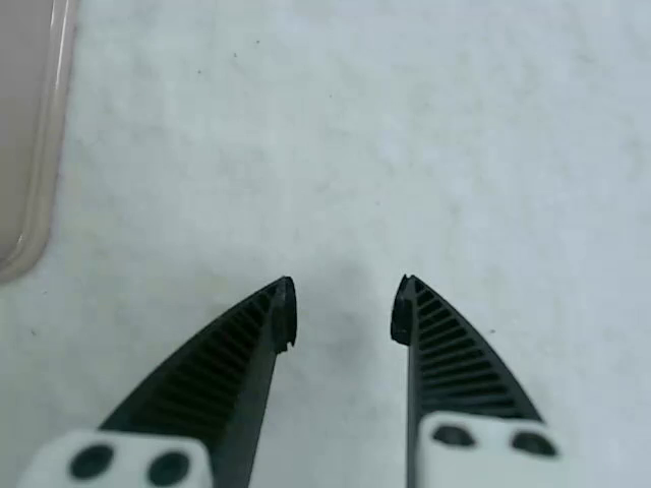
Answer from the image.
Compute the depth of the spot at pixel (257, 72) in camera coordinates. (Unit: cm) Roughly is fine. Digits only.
21
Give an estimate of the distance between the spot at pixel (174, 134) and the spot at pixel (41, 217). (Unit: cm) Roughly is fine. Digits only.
6
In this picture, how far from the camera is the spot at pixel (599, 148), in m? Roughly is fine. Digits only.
0.23
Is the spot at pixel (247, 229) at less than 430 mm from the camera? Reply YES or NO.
YES
